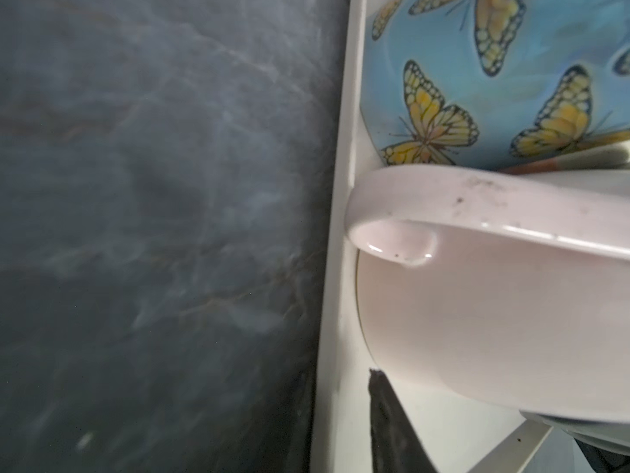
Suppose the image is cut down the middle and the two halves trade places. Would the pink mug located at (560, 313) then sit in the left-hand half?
yes
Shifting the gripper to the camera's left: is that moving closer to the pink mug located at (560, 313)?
no
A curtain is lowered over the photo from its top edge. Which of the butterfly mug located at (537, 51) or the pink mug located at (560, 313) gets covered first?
the butterfly mug
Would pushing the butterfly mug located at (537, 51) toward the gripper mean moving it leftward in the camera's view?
yes
